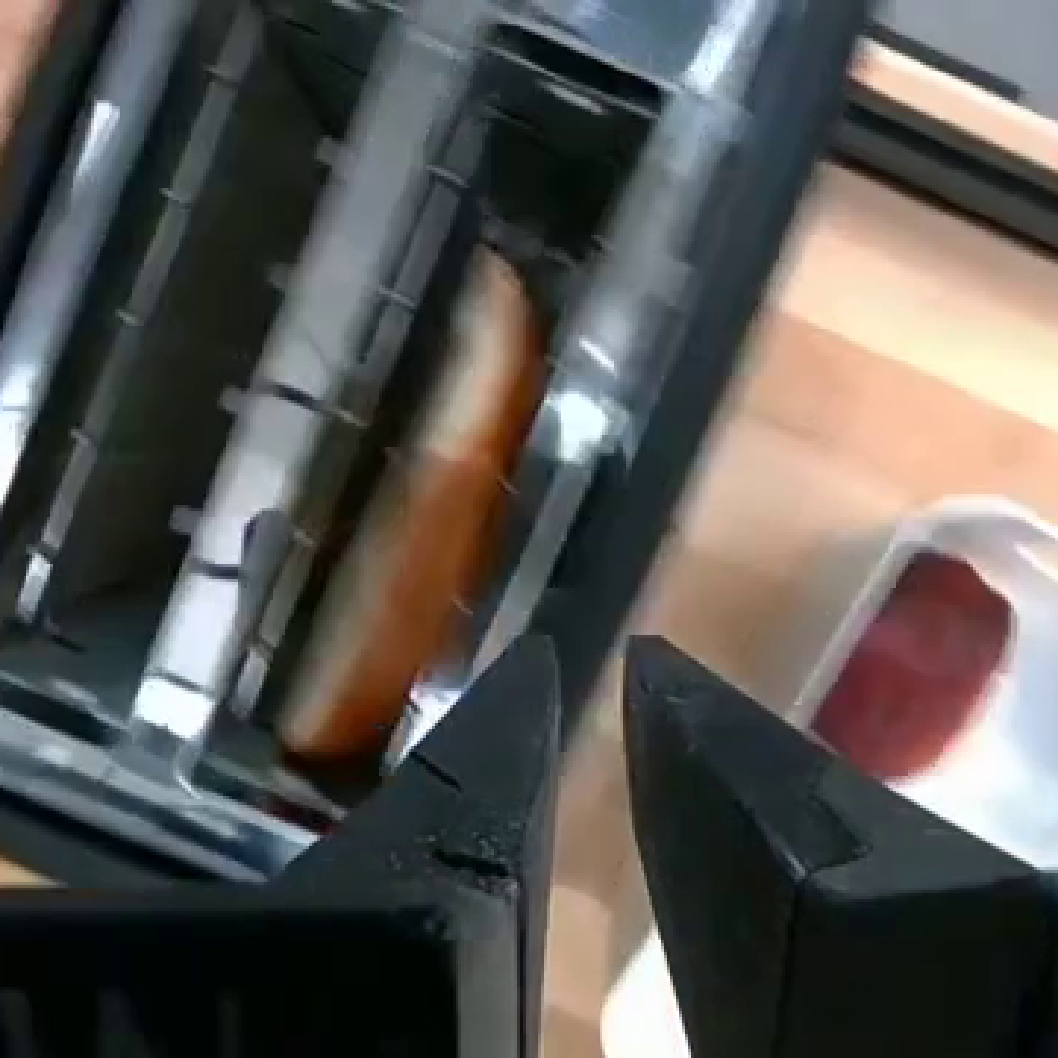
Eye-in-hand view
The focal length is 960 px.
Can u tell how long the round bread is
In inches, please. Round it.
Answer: Looks like 3 inches.
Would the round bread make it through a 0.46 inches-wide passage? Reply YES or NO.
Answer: NO
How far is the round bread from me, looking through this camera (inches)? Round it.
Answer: 7 inches from the camera.
